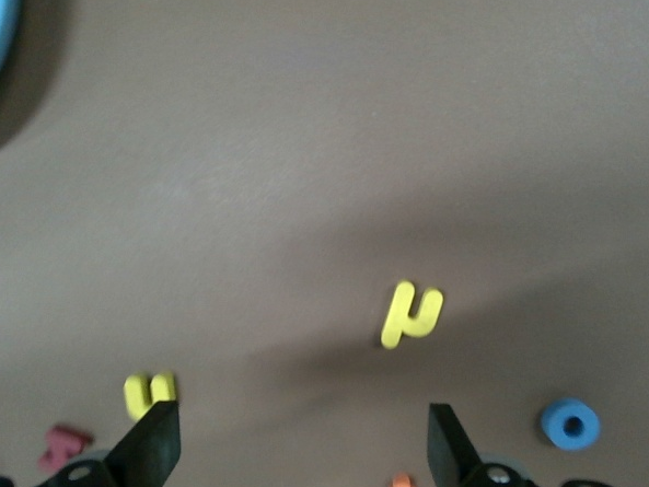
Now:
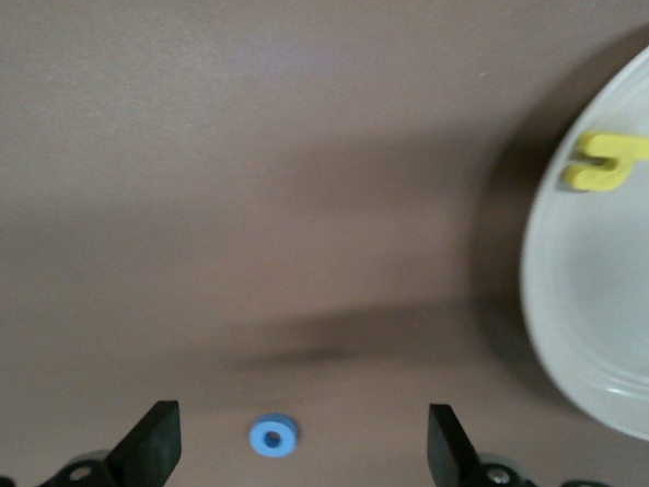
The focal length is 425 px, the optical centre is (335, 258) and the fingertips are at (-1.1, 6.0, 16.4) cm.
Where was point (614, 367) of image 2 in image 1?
out of view
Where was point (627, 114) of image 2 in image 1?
out of view
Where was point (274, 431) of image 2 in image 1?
[573, 417]
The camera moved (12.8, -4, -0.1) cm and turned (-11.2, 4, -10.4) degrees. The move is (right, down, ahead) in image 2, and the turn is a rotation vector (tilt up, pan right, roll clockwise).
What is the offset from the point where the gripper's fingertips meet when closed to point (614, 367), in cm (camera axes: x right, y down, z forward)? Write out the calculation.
Match in image 1: out of view, so can't triangulate
Estimated depth ≈ 20.8 cm
Right of the camera ≈ 13.8 cm
Down from the camera ≈ 5.4 cm
Offset = (right, down, depth) − fingertips = (13.8, 5.4, 20.8) − (-1.1, 6.0, 16.4) = (14.9, -0.6, 4.4) cm
Between the fingers? no
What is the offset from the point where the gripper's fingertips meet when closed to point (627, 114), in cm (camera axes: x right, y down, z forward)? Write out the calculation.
Match in image 1: out of view, so can't triangulate
Estimated depth ≈ 17.1 cm
Right of the camera ≈ 11.9 cm
Down from the camera ≈ -5.9 cm
Offset = (right, down, depth) − fingertips = (11.9, -5.9, 17.1) − (-1.1, 6.0, 16.4) = (13.0, -11.9, 0.7) cm
Between the fingers? no
